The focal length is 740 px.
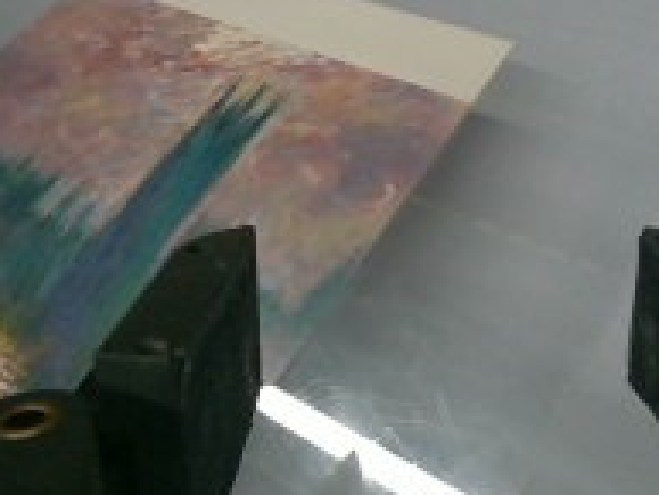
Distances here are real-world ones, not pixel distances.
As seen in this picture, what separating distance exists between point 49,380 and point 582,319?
113mm

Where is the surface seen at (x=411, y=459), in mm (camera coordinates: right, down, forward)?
(19, 47, 165)

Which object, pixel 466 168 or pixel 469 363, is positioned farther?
pixel 466 168

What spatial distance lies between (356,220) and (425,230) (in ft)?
0.143

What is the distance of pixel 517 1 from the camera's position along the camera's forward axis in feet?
0.692

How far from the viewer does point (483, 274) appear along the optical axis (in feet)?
0.586

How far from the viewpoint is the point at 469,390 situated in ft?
0.550

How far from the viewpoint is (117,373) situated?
7.1cm

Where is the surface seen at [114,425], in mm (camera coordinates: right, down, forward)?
(-20, 17, 72)

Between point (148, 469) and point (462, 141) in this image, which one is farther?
point (462, 141)

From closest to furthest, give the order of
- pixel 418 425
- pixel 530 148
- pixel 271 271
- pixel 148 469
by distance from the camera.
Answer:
pixel 148 469 < pixel 271 271 < pixel 418 425 < pixel 530 148

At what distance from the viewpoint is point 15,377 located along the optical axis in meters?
0.145

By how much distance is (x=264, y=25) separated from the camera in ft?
0.631

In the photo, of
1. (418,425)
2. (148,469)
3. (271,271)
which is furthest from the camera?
(418,425)

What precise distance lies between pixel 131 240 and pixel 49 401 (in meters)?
0.089

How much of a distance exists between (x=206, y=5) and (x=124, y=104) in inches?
1.54

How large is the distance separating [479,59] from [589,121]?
0.037 m

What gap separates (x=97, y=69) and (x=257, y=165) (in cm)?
6.2

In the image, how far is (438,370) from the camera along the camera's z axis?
0.172 meters

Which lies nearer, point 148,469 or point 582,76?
point 148,469

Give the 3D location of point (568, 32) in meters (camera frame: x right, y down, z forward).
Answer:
(0.067, -0.060, 0.201)

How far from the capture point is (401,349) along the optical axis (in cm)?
17.7

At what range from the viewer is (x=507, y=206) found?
0.604ft
